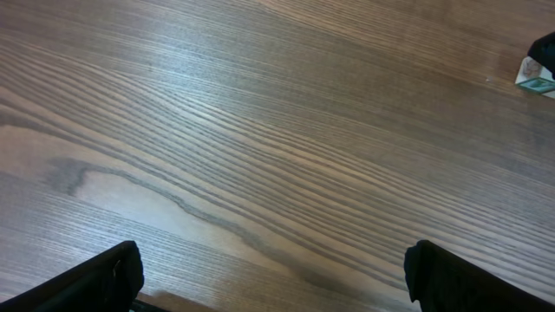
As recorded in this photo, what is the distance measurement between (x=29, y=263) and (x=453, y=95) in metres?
0.519

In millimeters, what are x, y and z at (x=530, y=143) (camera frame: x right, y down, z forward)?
(276, -15, 306)

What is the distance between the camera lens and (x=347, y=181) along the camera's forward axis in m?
0.312

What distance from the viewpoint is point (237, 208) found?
1.037ft

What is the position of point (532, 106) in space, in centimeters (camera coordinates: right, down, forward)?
(28.0, -5.6, 30.7)

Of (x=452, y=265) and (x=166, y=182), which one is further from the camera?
(x=166, y=182)

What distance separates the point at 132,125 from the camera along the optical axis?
32.1 centimetres

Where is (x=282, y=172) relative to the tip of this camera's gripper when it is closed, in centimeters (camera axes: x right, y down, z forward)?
(0.5, -1.7, 22.0)

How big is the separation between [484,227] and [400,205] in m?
0.094

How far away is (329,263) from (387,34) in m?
0.264

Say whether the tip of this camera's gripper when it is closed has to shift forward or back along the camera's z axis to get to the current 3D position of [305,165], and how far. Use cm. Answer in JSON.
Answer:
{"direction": "forward", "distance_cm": 21.9}

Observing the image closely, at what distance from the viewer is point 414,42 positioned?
0.313 m

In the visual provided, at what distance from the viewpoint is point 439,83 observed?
12.24 inches

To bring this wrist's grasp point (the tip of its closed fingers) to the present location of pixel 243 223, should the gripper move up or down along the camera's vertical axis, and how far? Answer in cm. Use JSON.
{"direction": "down", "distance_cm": 4.1}

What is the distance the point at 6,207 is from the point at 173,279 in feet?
0.696

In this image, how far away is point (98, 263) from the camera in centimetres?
7.5

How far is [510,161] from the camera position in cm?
30.6

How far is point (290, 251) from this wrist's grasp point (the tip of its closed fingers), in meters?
0.229

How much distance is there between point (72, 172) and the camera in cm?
32.2

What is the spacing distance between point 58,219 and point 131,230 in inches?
3.43

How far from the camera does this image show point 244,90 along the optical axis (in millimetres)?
318

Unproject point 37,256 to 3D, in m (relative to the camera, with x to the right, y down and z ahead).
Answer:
(-0.279, 0.115, 0.322)

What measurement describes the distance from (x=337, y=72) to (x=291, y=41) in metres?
0.063

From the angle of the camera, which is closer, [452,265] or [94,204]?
[452,265]
